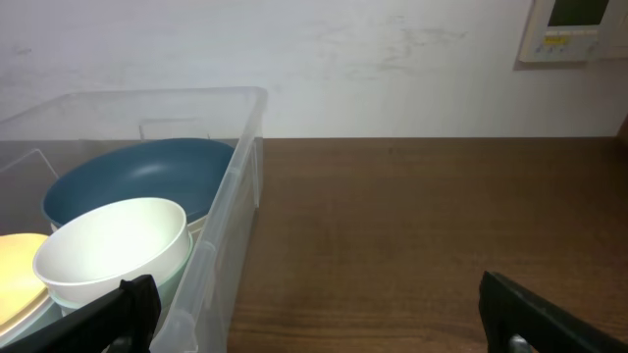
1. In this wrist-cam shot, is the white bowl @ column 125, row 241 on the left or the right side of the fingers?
left
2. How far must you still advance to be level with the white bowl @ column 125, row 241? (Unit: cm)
about 9.7 centimeters
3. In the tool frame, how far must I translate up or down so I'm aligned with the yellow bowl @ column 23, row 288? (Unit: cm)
9.7 centimeters down
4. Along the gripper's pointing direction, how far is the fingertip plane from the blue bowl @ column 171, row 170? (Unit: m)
about 0.320 meters
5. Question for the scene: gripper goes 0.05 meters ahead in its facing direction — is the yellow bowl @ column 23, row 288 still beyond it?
yep
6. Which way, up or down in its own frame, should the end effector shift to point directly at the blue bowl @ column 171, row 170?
down
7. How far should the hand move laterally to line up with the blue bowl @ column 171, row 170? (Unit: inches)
7.5 inches to the left
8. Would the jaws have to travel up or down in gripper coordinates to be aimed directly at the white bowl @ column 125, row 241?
down
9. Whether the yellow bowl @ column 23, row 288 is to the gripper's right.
nope
